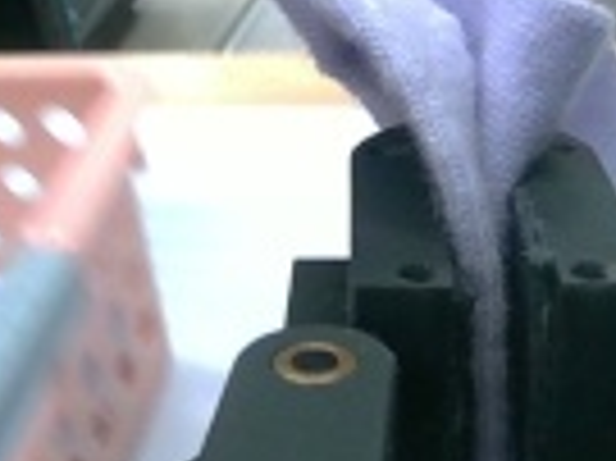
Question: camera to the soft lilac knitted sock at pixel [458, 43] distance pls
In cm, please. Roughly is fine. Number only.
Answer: 10

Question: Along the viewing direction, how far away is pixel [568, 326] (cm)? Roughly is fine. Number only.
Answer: 8

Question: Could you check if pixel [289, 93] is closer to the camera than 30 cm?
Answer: No

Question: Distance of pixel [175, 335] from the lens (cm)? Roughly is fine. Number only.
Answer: 28

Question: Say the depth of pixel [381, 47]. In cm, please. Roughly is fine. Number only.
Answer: 10

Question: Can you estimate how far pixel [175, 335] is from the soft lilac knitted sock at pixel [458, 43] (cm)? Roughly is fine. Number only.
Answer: 19

